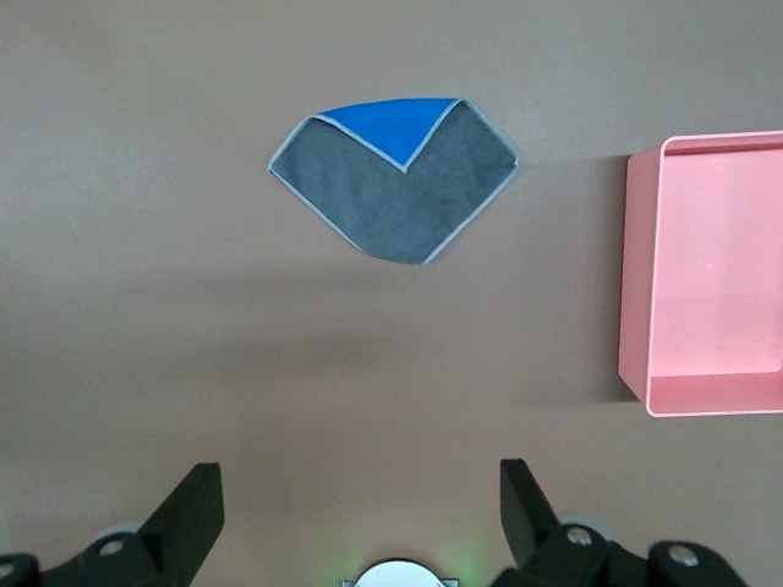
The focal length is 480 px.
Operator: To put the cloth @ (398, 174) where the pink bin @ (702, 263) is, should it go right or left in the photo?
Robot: right
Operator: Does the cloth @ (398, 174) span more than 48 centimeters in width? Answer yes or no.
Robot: No.
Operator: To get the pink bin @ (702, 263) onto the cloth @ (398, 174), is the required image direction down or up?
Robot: up
